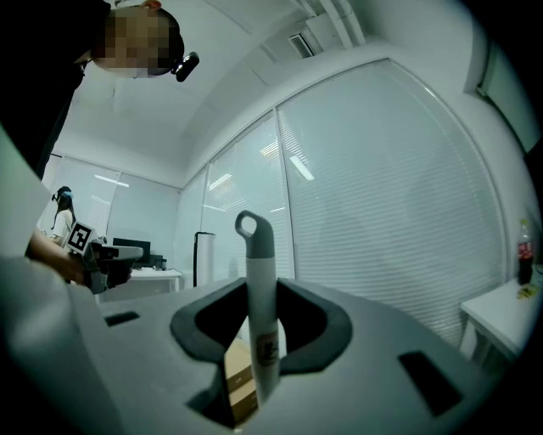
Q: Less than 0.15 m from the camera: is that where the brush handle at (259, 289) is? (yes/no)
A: yes
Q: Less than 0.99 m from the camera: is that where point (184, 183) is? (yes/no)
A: no
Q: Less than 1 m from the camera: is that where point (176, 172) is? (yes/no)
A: no
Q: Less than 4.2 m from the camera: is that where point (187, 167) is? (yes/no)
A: yes
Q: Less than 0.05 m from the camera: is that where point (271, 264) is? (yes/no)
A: no
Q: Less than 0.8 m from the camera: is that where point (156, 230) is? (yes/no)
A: no
